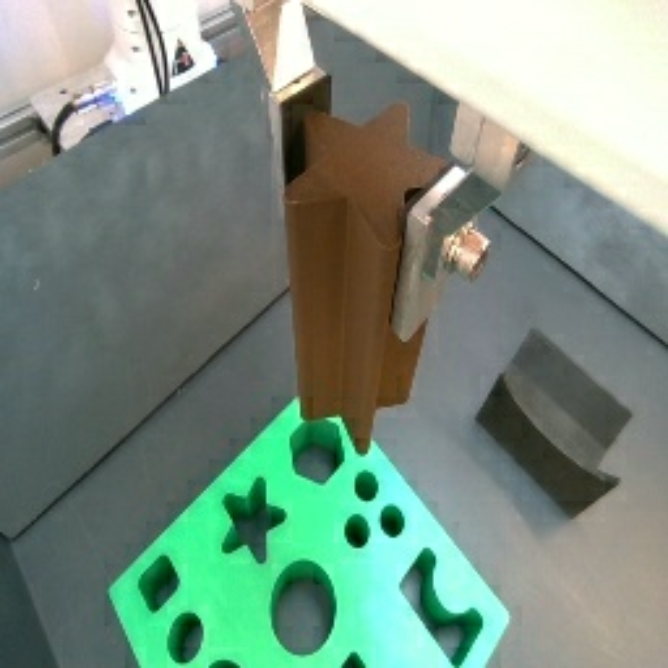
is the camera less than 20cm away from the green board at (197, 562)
no
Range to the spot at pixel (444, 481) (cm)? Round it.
42cm
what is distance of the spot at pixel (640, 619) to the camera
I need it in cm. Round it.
37cm
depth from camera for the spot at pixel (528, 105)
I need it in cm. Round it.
7cm
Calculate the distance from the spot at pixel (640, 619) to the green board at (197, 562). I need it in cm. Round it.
39cm
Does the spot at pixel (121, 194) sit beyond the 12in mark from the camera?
yes
